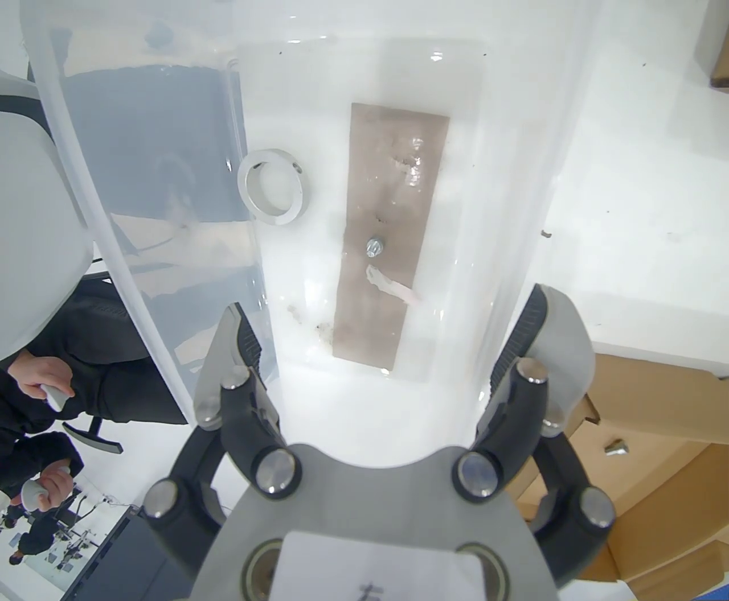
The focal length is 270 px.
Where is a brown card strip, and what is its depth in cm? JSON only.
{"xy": [393, 169], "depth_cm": 17.5}
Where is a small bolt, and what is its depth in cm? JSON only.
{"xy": [375, 247], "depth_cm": 20.4}
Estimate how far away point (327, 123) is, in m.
0.166
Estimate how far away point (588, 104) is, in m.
0.140
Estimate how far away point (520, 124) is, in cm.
15.1
